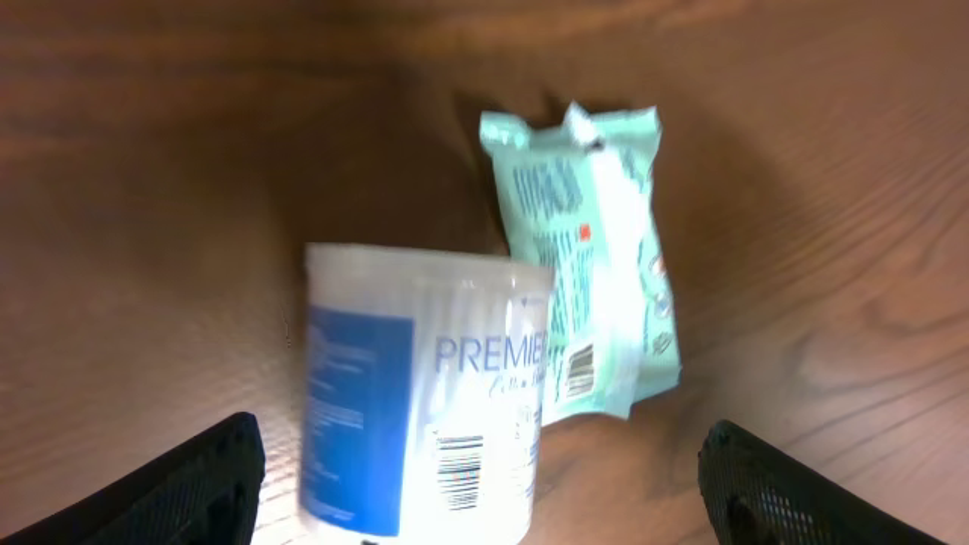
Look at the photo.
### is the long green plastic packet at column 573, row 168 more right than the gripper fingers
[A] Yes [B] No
A

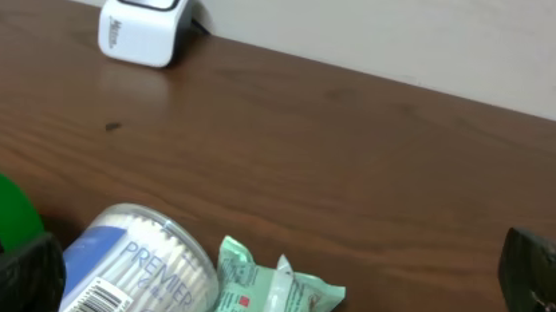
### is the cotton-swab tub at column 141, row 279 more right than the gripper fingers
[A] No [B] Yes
A

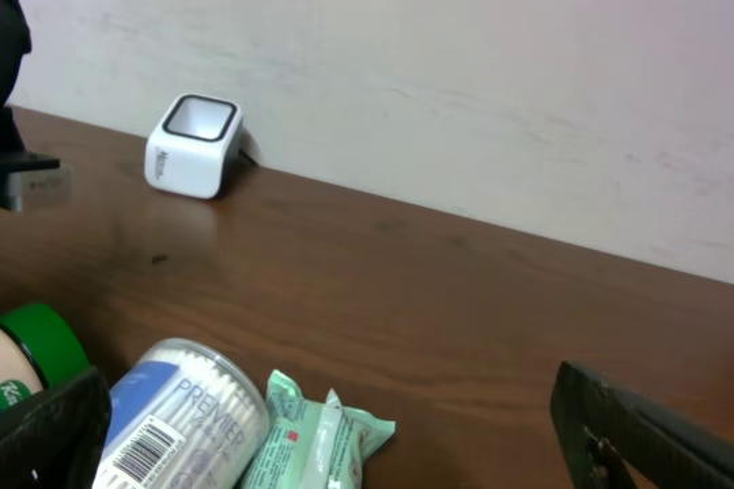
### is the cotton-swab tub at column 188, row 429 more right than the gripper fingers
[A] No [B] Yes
A

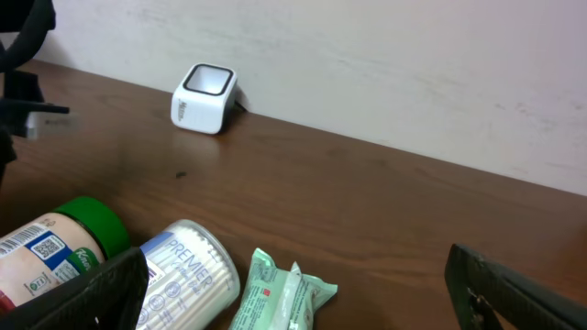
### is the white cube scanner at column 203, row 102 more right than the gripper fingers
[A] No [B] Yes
A

